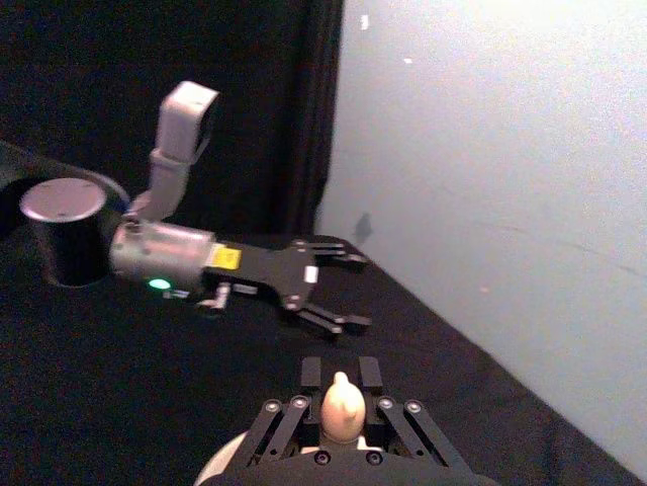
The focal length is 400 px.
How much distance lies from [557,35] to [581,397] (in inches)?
15.54

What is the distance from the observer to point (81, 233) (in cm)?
31.5

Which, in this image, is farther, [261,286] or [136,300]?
[136,300]

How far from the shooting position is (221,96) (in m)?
0.868

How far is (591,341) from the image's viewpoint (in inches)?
16.17

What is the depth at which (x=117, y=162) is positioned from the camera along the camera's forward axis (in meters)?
0.835

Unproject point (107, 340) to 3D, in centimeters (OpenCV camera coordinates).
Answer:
(-23.5, 10.7, 43.5)

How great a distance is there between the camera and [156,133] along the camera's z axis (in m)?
0.843

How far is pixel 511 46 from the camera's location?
1.614 feet

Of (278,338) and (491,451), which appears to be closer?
(491,451)

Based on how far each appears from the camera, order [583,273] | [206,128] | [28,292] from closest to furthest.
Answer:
1. [206,128]
2. [583,273]
3. [28,292]

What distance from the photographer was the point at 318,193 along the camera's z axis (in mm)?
998

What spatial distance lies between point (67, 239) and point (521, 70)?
0.518m

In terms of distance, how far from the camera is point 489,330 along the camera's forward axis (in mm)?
532

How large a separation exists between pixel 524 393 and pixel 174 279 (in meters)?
0.401

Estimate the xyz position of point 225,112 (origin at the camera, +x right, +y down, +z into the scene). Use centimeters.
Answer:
(-21.2, -29.0, 88.4)

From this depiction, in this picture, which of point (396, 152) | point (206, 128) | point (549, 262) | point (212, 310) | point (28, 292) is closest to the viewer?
point (206, 128)

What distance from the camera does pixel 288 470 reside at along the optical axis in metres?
0.094

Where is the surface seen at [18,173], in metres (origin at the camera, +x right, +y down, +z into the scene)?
(-0.261, -0.060, 0.340)

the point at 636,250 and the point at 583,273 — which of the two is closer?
the point at 636,250

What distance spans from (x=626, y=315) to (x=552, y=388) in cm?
12.3

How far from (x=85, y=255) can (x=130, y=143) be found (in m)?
0.588

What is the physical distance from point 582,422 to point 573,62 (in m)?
0.384
